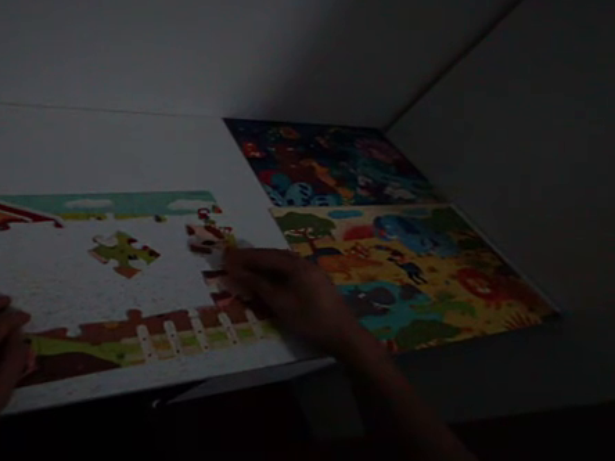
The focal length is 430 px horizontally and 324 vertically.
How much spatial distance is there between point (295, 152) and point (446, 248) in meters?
0.266

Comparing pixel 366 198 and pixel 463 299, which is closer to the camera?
pixel 463 299

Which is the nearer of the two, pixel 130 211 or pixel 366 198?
pixel 130 211

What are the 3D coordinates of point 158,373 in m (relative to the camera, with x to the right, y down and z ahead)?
(-0.117, 0.150, 0.335)

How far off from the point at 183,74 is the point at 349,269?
0.422 meters

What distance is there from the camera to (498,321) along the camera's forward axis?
577 mm

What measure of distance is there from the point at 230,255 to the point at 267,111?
35.8 centimetres

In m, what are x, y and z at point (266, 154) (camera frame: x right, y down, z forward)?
(-0.059, -0.145, 0.621)

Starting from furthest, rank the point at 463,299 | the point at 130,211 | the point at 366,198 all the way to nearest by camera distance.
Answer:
the point at 366,198 → the point at 463,299 → the point at 130,211

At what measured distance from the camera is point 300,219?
551 mm

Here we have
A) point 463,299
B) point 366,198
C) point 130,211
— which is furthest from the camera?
point 366,198

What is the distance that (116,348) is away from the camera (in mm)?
330

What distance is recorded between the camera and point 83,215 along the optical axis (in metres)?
0.399

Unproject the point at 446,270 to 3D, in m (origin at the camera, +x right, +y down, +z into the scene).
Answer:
(0.160, 0.062, 0.604)

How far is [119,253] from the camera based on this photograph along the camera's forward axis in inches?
15.34

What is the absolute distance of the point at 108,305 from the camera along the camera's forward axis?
13.77 inches

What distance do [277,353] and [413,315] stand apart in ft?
0.596

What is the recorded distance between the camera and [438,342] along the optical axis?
507 mm

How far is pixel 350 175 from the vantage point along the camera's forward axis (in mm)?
672

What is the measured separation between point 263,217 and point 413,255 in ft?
0.656

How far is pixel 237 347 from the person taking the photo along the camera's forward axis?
0.383 m

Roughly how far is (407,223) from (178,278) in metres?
0.357
